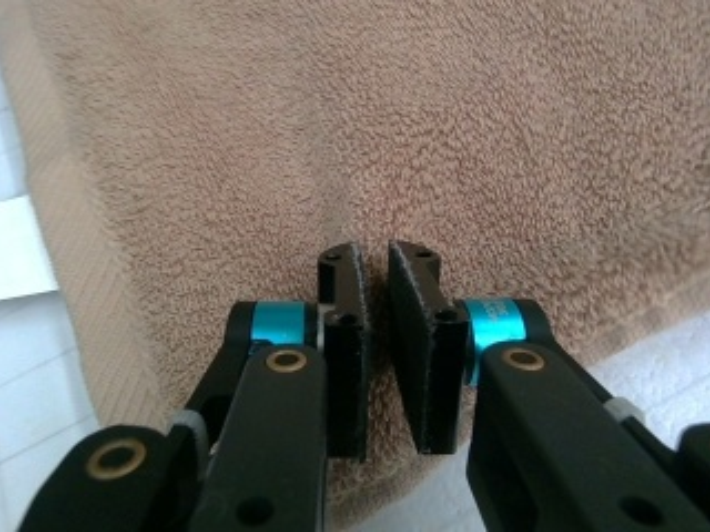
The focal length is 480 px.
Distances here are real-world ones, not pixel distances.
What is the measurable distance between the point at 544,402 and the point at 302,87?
0.375 ft

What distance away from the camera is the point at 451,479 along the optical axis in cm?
8.9

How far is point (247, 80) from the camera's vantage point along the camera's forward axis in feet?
0.487

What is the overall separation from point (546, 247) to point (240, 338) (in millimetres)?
66

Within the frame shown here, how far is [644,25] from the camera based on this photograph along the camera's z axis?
132 millimetres

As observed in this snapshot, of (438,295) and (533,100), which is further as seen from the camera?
(533,100)

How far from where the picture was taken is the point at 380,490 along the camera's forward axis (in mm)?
88

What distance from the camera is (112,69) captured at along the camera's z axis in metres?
0.157

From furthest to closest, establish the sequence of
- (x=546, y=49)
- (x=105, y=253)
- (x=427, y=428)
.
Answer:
(x=546, y=49), (x=105, y=253), (x=427, y=428)

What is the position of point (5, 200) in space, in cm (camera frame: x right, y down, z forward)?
(-11.0, -2.1, 14.4)

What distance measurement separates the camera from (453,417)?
8.0 centimetres

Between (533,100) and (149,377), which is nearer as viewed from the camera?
(149,377)

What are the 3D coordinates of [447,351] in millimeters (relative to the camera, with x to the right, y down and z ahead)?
(14, 13, 77)

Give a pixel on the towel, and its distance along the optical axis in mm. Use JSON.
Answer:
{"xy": [409, 123], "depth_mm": 137}

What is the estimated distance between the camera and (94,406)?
0.098 m

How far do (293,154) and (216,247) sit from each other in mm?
34

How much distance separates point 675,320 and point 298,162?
0.320 feet

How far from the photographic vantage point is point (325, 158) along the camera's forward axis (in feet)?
0.421
